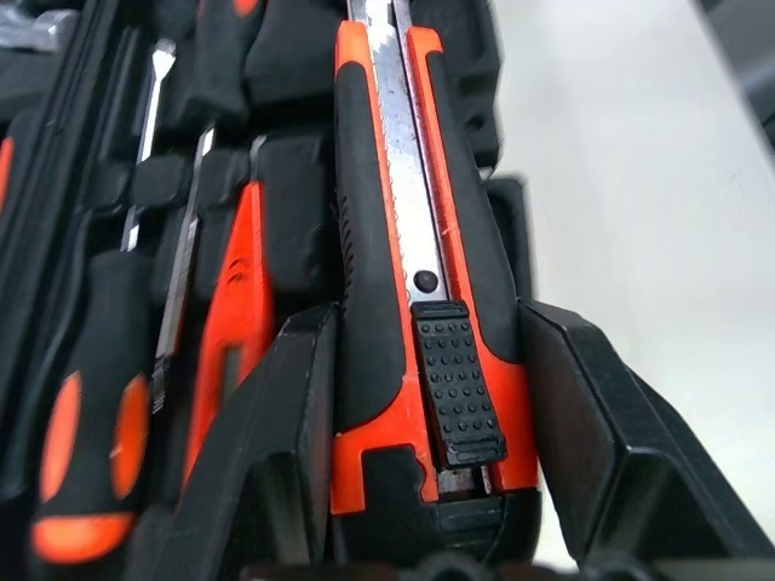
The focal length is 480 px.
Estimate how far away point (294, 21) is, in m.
0.161
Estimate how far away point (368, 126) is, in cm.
12.0
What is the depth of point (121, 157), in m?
0.159
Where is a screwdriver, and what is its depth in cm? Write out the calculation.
Position in the image: (95, 442)
Endpoints: (62, 381), (147, 393)
Apparent span = sqrt((147 - 62)^2 + (393 - 381)^2) = 86 px
Actual span ≈ 2.2 cm
Distance from the camera = focal length * actual span / apparent span = 480 * 2.2 / 86 = 12.3 cm
